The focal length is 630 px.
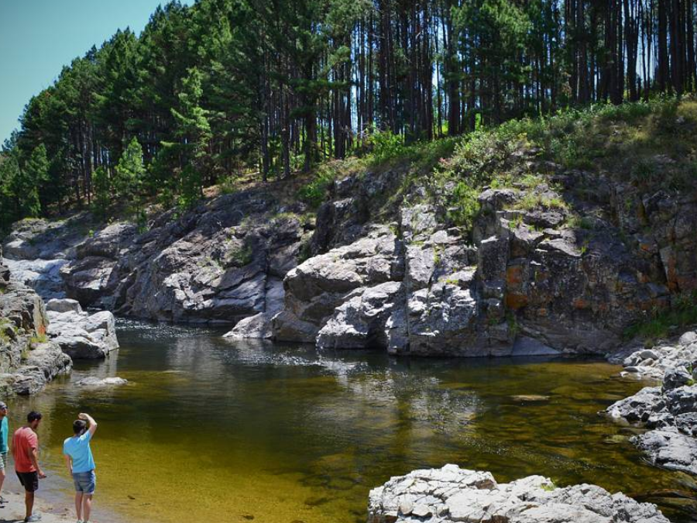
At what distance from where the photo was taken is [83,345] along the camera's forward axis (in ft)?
95.3

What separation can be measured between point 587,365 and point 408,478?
16570 mm

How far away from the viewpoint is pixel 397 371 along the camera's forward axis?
2538 cm

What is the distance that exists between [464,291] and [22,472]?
69.9 ft

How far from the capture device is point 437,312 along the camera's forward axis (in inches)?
1131

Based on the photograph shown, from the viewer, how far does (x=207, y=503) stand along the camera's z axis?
1196cm

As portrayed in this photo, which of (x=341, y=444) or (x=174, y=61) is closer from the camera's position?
(x=341, y=444)

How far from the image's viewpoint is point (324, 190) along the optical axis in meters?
48.3

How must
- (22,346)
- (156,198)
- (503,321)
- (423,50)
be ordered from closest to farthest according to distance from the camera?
(22,346) < (503,321) < (423,50) < (156,198)

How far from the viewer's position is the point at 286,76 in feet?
165

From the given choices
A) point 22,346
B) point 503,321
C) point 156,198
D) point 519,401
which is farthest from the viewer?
point 156,198

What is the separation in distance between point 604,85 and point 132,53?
5096 cm

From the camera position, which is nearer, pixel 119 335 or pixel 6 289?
pixel 6 289

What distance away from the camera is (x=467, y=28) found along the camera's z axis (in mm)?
43777

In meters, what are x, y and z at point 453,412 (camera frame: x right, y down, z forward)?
(3.10, 4.45, 18.41)

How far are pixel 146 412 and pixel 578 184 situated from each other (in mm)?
23567

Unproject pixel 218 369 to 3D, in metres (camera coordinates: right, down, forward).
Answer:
(-5.47, 4.58, 26.51)

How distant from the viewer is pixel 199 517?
11.3 m

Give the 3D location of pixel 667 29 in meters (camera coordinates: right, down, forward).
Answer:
(24.85, -18.07, 48.29)

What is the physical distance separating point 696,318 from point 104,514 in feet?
78.1

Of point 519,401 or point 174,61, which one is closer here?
point 519,401

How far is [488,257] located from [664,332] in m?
8.06

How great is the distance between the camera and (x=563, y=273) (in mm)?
28470
